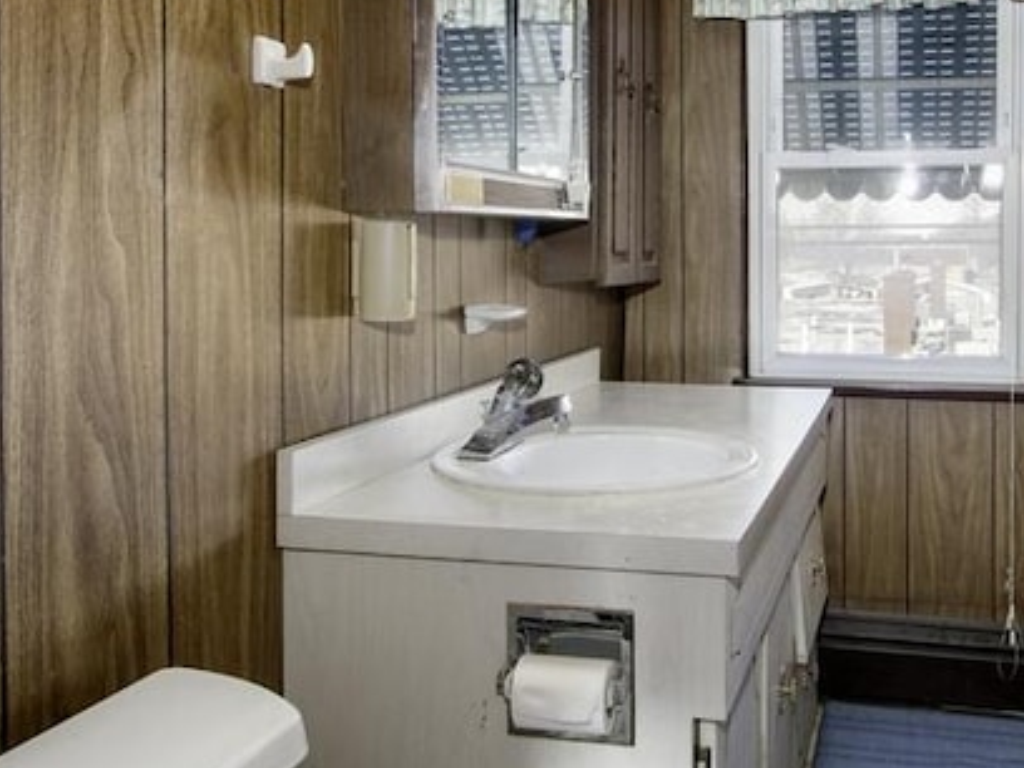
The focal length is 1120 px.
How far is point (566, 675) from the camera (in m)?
1.376
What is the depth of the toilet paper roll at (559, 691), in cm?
135.3
